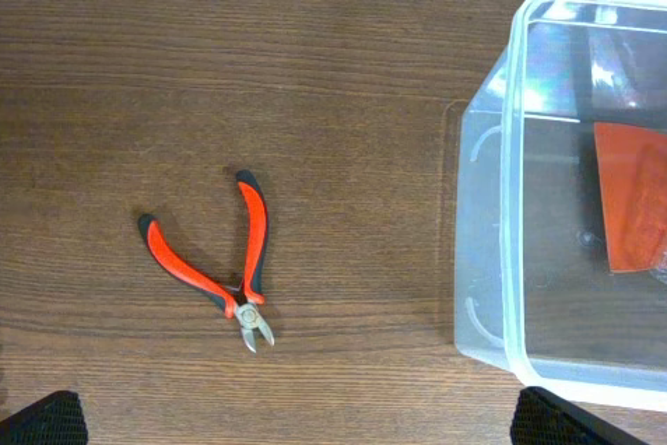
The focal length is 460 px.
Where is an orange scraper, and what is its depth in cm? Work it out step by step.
Pixel: (646, 160)
Edges: (649, 130), (662, 253)
Size in pixels = √((662 − 649)² + (253 − 130)²) = 124 px
Actual size ≈ 8.3 cm
Distance = focal length × actual size ÷ size in pixels = 460 × 8.3 ÷ 124 = 30.8 cm
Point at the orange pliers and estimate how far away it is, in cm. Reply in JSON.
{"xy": [239, 307], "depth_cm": 27.1}
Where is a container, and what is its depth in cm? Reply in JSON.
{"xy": [600, 336], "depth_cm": 28.3}
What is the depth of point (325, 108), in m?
0.304
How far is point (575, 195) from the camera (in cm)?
29.8
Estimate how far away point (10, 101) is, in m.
0.300
